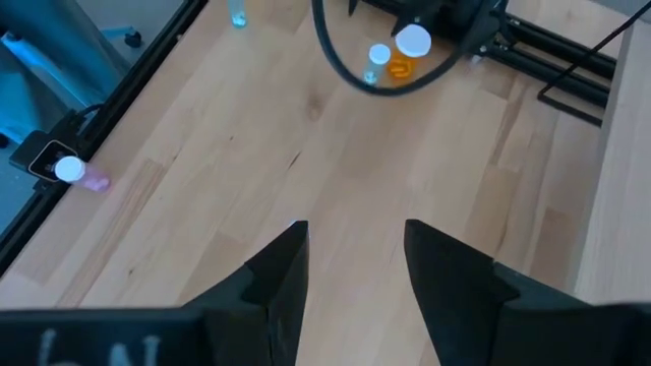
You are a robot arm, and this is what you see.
Question: The pink bottle stays where it is. Does the white cap at column 412, row 37 need to be moved left or right to reach it?
Answer: left

Question: Assuming the white cap at column 412, row 37 stays put, should the pink bottle be carried down or up in the picture to reach it?
Answer: up

Question: Would the fingertips stop short of the pink bottle with the gripper advancing 10 cm? True or false?
Answer: true

